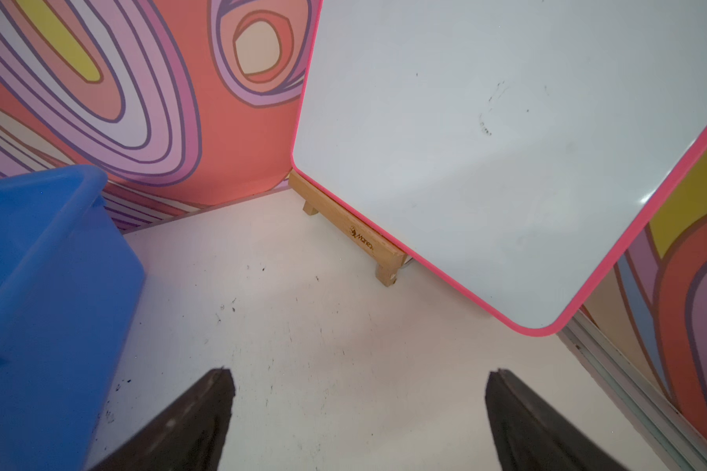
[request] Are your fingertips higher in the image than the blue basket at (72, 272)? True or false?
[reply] False
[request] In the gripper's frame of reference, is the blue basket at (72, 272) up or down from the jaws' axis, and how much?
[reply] Down: 34 mm
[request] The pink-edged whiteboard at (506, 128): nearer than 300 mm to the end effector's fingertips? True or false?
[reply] True
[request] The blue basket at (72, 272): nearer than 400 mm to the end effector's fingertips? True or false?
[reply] True
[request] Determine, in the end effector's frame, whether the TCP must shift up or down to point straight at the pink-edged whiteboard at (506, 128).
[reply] Up
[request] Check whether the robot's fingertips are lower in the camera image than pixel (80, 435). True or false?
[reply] False
